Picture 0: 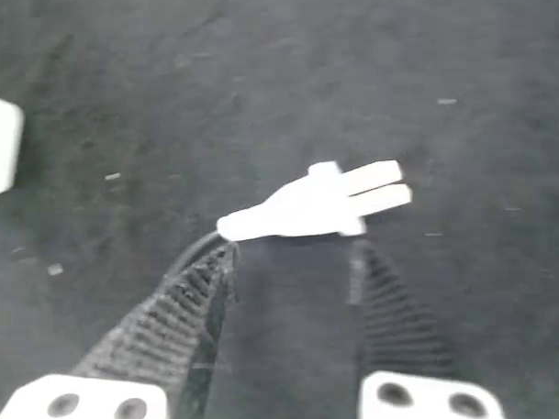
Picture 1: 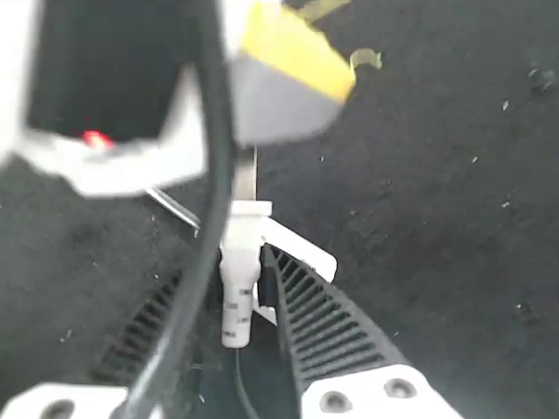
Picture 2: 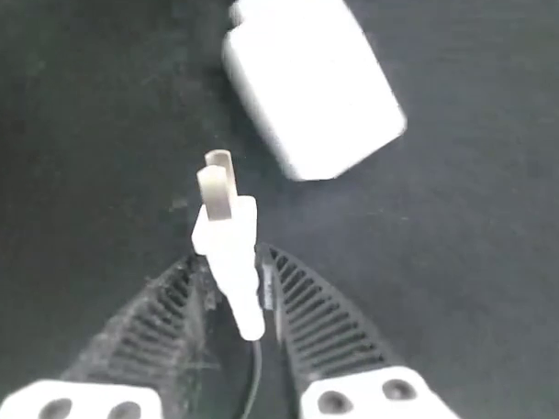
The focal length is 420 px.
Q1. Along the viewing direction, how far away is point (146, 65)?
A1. approx. 12.1 centimetres

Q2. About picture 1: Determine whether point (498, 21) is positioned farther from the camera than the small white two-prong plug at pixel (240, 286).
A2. yes

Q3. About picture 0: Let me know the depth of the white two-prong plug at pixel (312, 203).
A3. approx. 12.8 centimetres

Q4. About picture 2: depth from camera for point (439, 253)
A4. approx. 15.0 centimetres

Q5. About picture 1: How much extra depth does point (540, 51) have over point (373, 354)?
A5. approx. 15.6 centimetres

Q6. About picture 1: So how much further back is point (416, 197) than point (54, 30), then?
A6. approx. 13.4 centimetres

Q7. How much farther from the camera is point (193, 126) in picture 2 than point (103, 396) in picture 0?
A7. 5.3 centimetres

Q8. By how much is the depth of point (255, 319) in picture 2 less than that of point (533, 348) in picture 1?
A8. 4.6 centimetres

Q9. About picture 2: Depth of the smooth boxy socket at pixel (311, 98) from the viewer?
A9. approx. 11.4 centimetres

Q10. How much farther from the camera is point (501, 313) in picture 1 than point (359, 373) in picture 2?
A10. 9.1 centimetres

